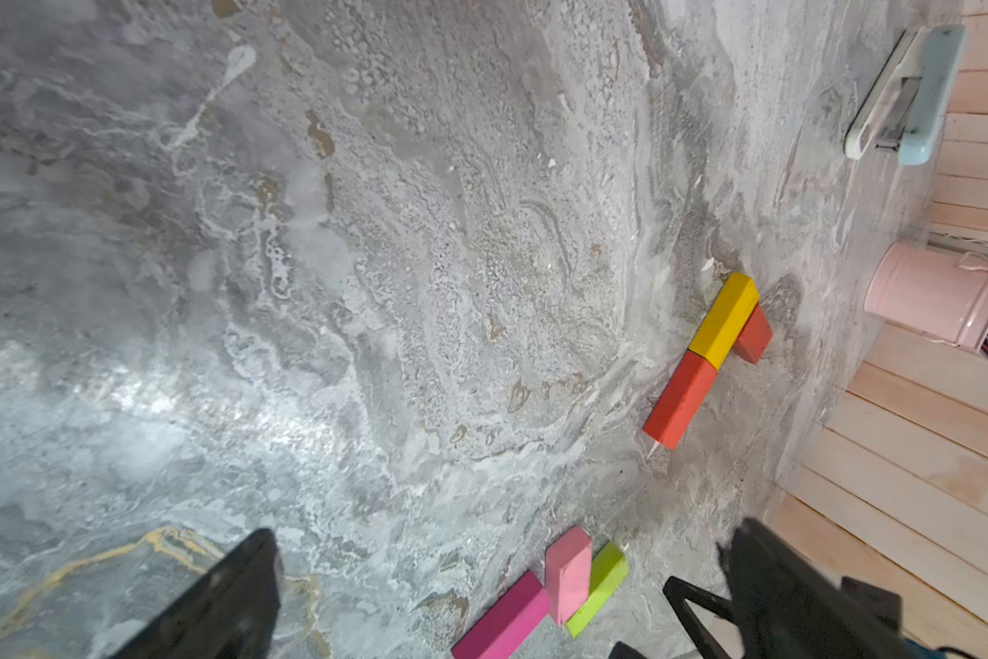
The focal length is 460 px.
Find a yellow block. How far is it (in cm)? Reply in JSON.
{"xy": [736, 301], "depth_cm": 30.1}
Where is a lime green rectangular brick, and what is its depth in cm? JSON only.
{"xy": [609, 569], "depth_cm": 32.4}
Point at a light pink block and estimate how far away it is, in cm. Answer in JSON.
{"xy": [569, 555], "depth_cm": 27.9}
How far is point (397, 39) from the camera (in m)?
0.13
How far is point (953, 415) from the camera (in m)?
0.67
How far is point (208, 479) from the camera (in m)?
0.14
